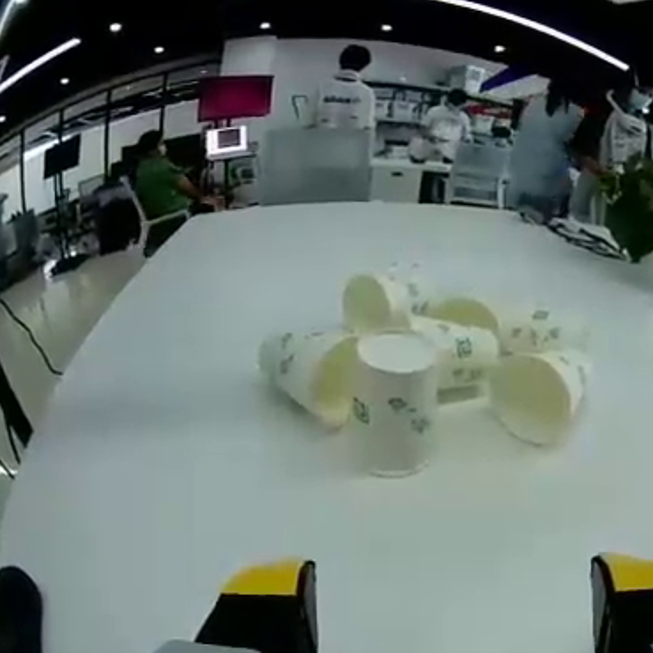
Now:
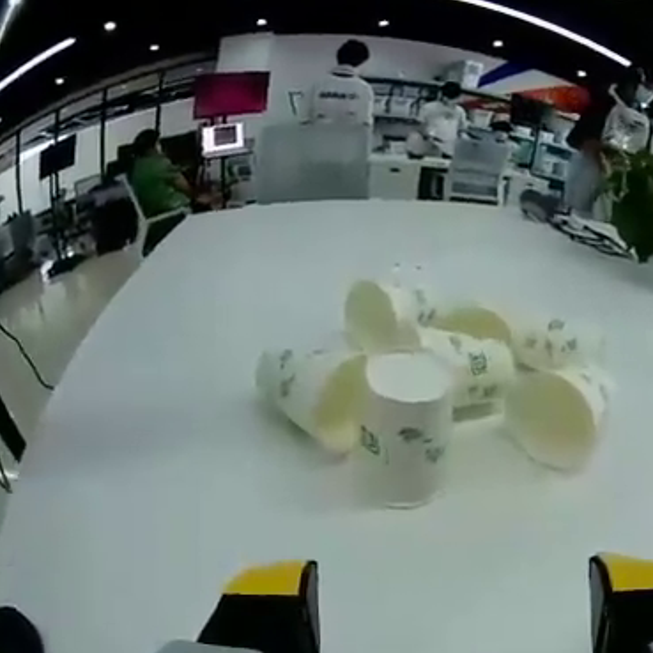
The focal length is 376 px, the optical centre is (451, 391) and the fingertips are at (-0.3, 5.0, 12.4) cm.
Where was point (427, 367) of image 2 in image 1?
[415, 345]
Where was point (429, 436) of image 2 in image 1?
[414, 406]
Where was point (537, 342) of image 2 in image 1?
[521, 331]
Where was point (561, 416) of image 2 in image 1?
[541, 396]
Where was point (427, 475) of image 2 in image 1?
[414, 445]
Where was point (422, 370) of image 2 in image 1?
[409, 347]
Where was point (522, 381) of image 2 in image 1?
[505, 364]
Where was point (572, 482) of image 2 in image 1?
[552, 457]
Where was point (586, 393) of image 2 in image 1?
[564, 374]
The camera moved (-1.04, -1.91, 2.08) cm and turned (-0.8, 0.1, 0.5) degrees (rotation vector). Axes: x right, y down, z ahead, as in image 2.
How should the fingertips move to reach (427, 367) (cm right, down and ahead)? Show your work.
In image 1: (415, 345)
Lens distortion: small
Corrected for the turn = (415, 345) rotated by (0.8, -0.1, -0.5) degrees = (414, 340)
Parallax in y = 340 - 367 = -27 px
Pixels from centre = 340 - 391 = -51 px
Depth = (focal length × move down - pixels from centre × move ahead) / parallax = (376 × (-1.91) - (-51) × 2.08) / (-27) = (-718.16 - (-106.08)) / (-27) = -612.08 / (-27) = 22.7 cm
Right of the camera = (x - centre x) × depth / focal length = (427 - 451) × 22.7 / 376 = -1.4 cm
Down from the camera = (y - centre y) × depth / focal length = (367 - 391) × 22.7 / 376 = -1.4 cm
From the fingertips = (right, down, depth) - fingertips = (-1.4, -1.4, 22.7) - (-0.3, 5.0, 12.4) = (-1.1, -6.4, 10.3) cm
If I closed now, would that point be between the fingertips? no
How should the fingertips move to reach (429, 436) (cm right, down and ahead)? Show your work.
In image 1: (414, 406)
Lens distortion: small
Corrected for the turn = (414, 406) rotated by (0.8, -0.1, -0.5) degrees = (413, 401)
Parallax in y = 401 - 436 = -35 px
Pixels from centre = 401 - 391 = 10 px
Depth = (focal length × move down - pixels from centre × move ahead) / parallax = (376 × (-1.91) - 10 × 2.08) / (-35) = (-718.16 - 20.8) / (-35) = -738.96 / (-35) = 21.1 cm
Right of the camera = (x - centre x) × depth / focal length = (429 - 451) × 21.1 / 376 = -1.2 cm
Down from the camera = (y - centre y) × depth / focal length = (436 - 391) × 21.1 / 376 = 2.5 cm
From the fingertips = (right, down, depth) - fingertips = (-1.2, 2.5, 21.1) - (-0.3, 5.0, 12.4) = (-0.9, -2.5, 8.7) cm
If I closed now, would that point be between the fingertips? no
